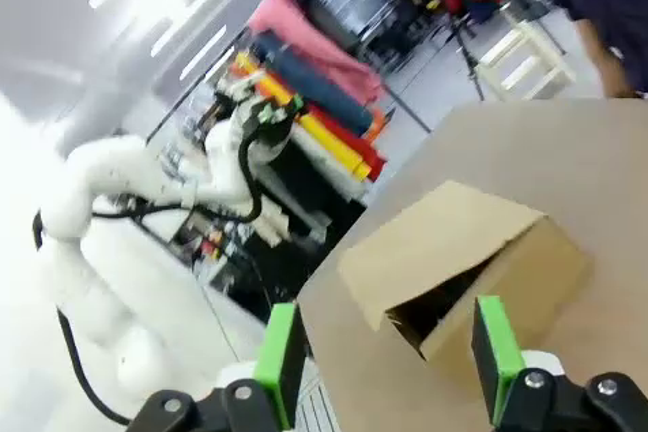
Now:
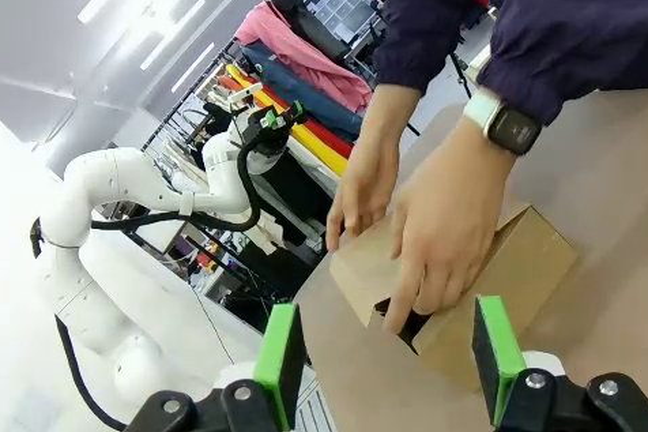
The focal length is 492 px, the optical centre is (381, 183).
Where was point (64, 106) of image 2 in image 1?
[73, 91]
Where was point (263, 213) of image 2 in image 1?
[267, 204]
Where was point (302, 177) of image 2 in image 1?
[308, 169]
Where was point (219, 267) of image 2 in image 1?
[223, 257]
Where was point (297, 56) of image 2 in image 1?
[308, 47]
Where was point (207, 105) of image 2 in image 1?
[216, 92]
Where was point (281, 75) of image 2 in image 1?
[291, 66]
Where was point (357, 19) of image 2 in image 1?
[368, 11]
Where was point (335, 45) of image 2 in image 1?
[345, 37]
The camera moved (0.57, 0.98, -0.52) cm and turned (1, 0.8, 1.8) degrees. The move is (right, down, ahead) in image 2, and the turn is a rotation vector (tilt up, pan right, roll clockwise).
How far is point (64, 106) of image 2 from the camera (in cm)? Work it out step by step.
Match in image 1: (73, 91)
Lens distortion: too large to triangulate
Depth by eye ≈ 359.6 cm
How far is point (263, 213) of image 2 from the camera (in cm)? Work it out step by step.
Match in image 1: (267, 204)
Lens distortion: small
With the camera's turn undone = (267, 204) rotated by (-1, -0.8, -1.8) degrees = (260, 216)
Disparity in x = 260 - 263 = -3 px, too small to triangulate
Depth by eye ≈ 214.7 cm
